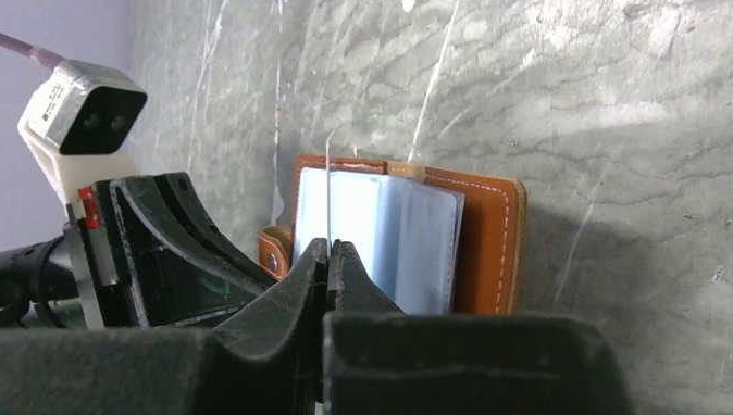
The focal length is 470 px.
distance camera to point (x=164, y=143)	51 cm
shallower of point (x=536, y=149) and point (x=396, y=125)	Point (x=536, y=149)
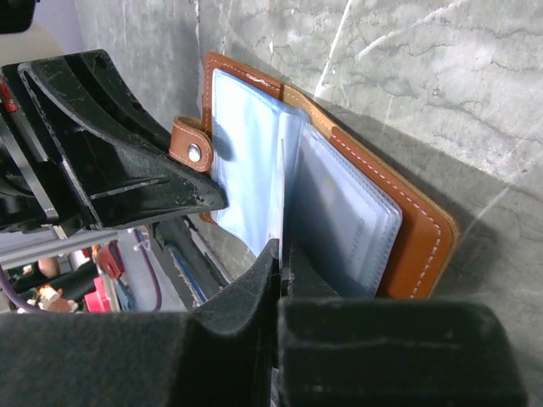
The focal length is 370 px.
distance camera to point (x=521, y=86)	8 cm
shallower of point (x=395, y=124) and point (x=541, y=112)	Point (x=541, y=112)
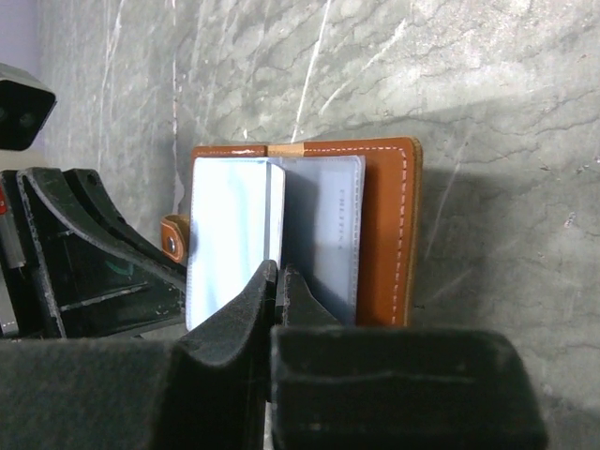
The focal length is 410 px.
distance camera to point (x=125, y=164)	34 cm
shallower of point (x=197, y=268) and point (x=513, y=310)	Point (x=513, y=310)
